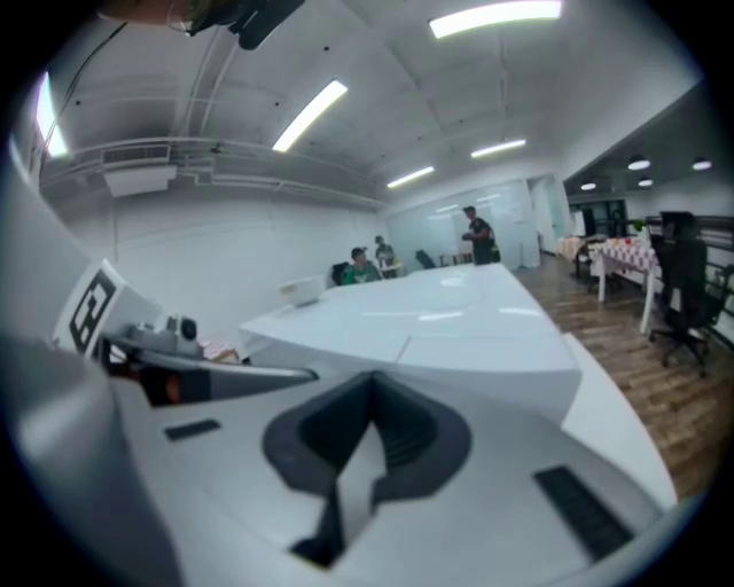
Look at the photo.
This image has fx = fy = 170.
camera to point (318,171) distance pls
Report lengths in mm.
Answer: 3523 millimeters.
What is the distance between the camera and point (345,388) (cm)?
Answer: 8.0 centimeters.
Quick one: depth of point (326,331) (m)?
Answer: 0.167 meters.
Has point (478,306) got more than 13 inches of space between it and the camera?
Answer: Nope.
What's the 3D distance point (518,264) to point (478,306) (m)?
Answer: 5.089 meters.
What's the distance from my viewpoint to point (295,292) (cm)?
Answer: 29.6 centimeters.
